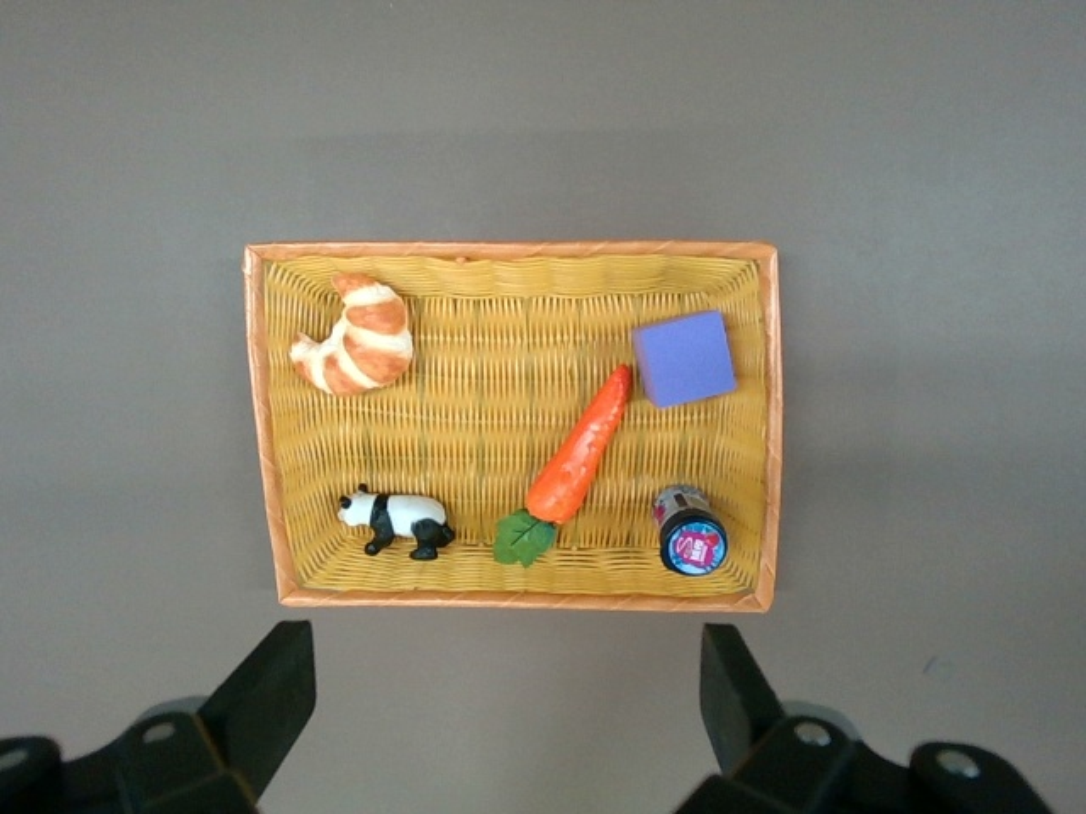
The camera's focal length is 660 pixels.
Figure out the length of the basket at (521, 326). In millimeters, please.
~397 mm
